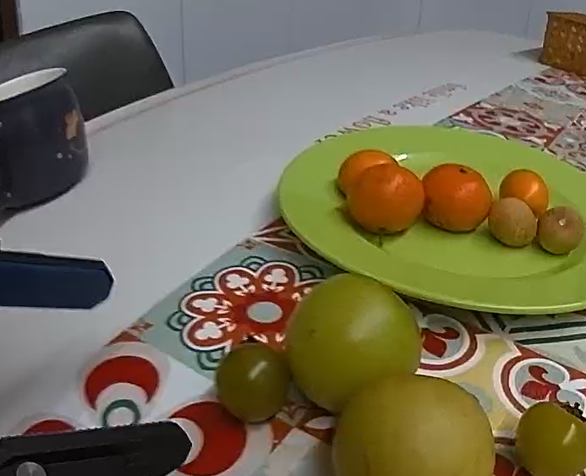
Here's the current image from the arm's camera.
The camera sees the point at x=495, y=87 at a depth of 60 cm.
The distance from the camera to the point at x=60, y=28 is 54 cm.
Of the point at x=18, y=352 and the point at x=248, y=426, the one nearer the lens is the point at x=248, y=426.
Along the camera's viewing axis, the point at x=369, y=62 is 67 cm out.
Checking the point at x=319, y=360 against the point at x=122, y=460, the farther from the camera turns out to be the point at x=319, y=360.
